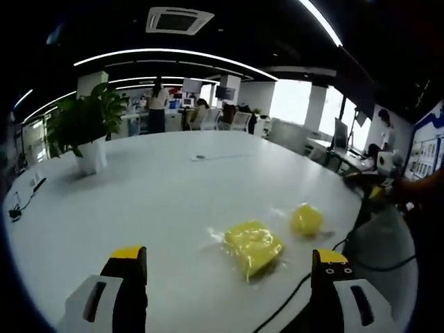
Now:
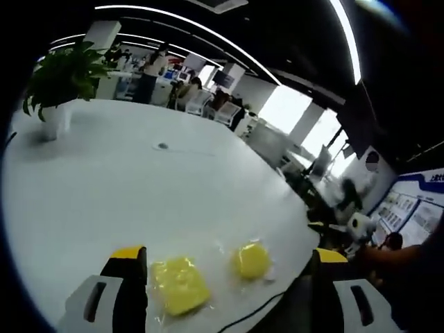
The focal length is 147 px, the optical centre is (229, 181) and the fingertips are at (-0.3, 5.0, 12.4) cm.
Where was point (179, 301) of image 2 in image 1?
[259, 255]
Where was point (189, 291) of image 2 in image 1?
[265, 245]
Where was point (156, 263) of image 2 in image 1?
[228, 233]
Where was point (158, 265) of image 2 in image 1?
[230, 233]
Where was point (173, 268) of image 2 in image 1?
[245, 230]
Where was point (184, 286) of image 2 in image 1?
[260, 242]
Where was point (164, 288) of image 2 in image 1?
[243, 247]
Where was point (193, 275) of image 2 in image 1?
[264, 232]
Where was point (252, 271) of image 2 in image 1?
[314, 225]
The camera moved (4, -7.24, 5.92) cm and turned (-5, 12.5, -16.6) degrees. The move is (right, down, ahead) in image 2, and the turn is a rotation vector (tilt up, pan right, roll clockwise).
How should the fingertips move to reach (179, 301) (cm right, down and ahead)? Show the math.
Match in image 1: (259, 255)
Lens distortion: too large to triangulate
Depth ≈ 14.3 cm
Right of the camera ≈ -7.0 cm
Down from the camera ≈ 16.6 cm
From the fingertips = (right, down, depth) - fingertips = (-7.0, 16.6, 14.3) - (-0.3, 5.0, 12.4) = (-6.7, 11.6, 1.9) cm
Between the fingers? no
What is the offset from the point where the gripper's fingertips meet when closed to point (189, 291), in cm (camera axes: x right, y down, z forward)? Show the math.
Match in image 1: (265, 245)
Lens distortion: too large to triangulate
Depth ≈ 16.1 cm
Right of the camera ≈ -5.9 cm
Down from the camera ≈ 15.8 cm
From the fingertips = (right, down, depth) - fingertips = (-5.9, 15.8, 16.1) - (-0.3, 5.0, 12.4) = (-5.6, 10.8, 3.7) cm
Between the fingers? no
